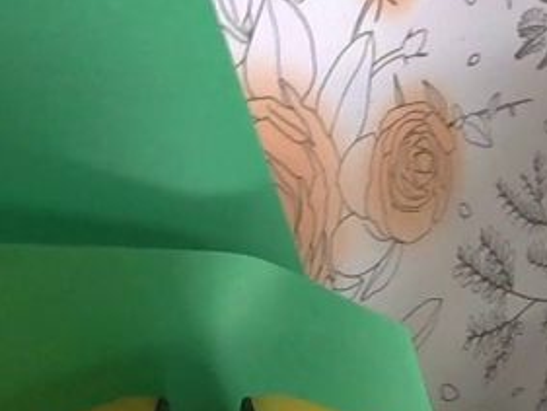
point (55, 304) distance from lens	8.3 cm
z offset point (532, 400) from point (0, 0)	11.3 cm
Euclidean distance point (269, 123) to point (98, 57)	3.5 cm
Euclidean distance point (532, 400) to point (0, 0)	15.8 cm
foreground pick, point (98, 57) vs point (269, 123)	point (98, 57)
